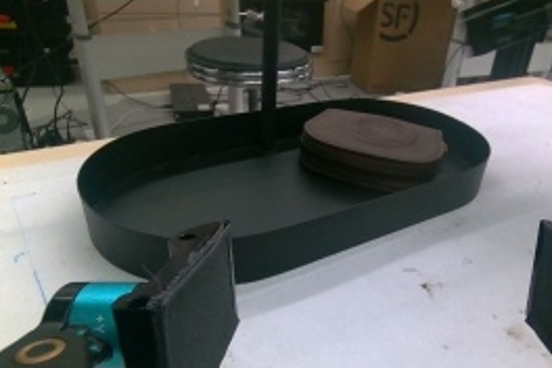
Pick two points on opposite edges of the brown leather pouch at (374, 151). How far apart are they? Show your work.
Physical size ≈ 10.2 cm
Endpoints: (302, 136), (437, 164)
Apparent size = sqrt((437 - 302)^2 + (164 - 136)^2) = 138 px
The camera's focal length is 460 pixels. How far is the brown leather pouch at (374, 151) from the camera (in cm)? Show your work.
Distance from the camera = focal length * physical size / apparent size = 460 * 10.2 / 138 = 34.0 cm
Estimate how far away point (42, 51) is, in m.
2.175
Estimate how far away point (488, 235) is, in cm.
30.4
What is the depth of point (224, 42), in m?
1.198
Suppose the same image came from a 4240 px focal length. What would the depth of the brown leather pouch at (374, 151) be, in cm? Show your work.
Distance from the camera = focal length * physical size / apparent size = 4240 * 10.2 / 138 = 313.4 cm
